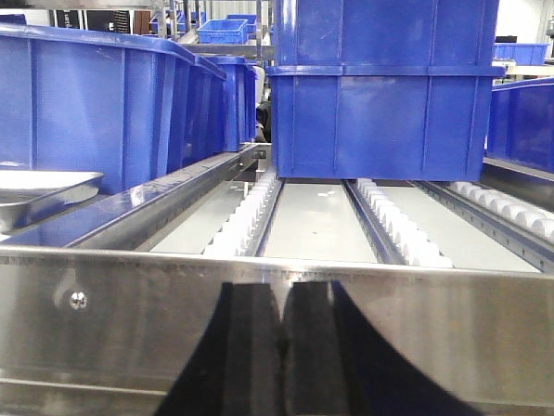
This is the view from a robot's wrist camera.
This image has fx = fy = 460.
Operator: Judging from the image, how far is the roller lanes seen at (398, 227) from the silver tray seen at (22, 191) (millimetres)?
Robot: 373 millimetres
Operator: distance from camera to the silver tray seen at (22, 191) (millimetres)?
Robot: 459 millimetres
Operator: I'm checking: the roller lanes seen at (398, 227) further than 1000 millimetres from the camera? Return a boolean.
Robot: False
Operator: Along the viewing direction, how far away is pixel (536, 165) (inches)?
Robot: 30 inches
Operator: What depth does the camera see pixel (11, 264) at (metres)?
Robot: 0.23 metres
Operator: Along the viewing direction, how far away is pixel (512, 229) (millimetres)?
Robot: 504 millimetres
